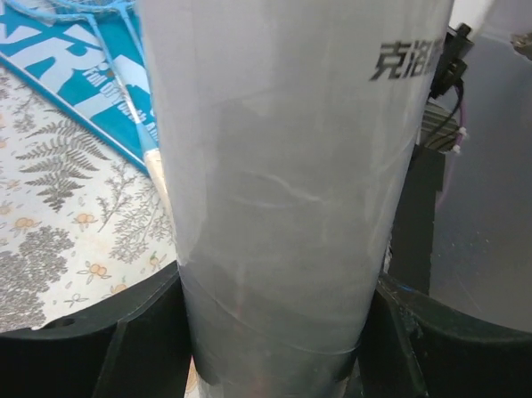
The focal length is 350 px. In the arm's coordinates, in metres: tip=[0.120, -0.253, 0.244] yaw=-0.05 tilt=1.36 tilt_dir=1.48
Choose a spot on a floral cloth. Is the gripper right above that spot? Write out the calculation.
Floral cloth: at (85, 233)
Spot straight below the gripper: (274, 259)
Gap right in the picture ≈ -0.170 m
Gap up in the picture ≈ 0.101 m
Picture right, in the arm's axes = (cos(yaw), sin(yaw)) = (cos(-0.05), sin(-0.05)) = (0.999, -0.050)
Picture up, in the arm's axes = (-sin(yaw), cos(yaw)) = (0.050, 0.999)
Move = gap right × picture right + gap up × picture up = -0.170 × (0.999, -0.050) + 0.101 × (0.050, 0.999) = (-0.165, 0.109) m
New position = tip + move = (0.120, -0.253) + (-0.165, 0.109) = (-0.045, -0.144) m
Distance to move = √((-0.165)² + 0.109²) = 0.198 m
Lined up (within 0.02 m)? 0.198 ≥ 0.02, so no
